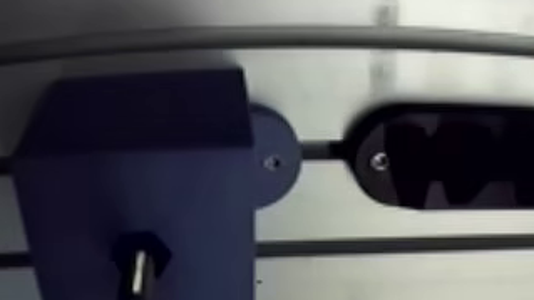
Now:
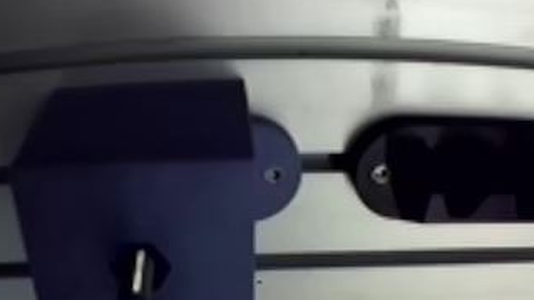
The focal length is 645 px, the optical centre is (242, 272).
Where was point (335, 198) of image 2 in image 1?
[335, 186]
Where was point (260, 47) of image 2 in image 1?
[259, 37]
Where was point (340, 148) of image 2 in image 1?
[339, 136]
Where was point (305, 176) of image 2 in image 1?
[305, 165]
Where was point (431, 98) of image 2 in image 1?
[429, 86]
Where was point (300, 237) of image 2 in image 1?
[300, 224]
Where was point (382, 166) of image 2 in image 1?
[381, 154]
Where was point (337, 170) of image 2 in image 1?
[336, 158]
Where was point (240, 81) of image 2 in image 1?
[239, 70]
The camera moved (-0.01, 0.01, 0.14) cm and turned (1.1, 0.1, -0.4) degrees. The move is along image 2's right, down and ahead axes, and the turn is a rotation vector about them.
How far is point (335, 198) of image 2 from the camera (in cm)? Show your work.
Match in image 1: (335, 186)
Lens distortion: small
Corrected for the turn = (335, 186) rotated by (-1.1, -0.1, 0.4) degrees = (334, 199)
Disparity in x = 334 − 335 = -1 px, too small to triangulate
Depth ≈ 27.4 cm
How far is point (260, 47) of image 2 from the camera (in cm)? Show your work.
Match in image 1: (259, 37)
Lens distortion: too large to triangulate
Depth ≈ 23.7 cm
